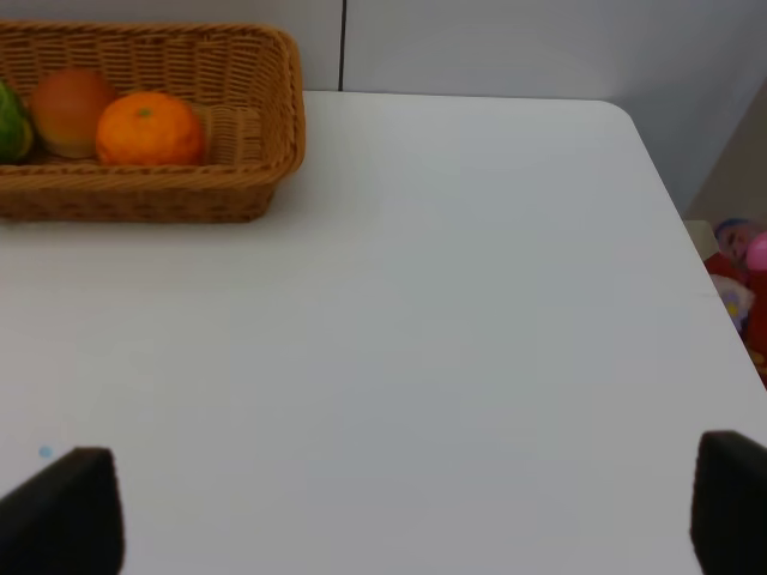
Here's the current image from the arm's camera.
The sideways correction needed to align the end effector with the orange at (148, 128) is 164 millimetres to the left.
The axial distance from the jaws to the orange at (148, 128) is 407 millimetres.
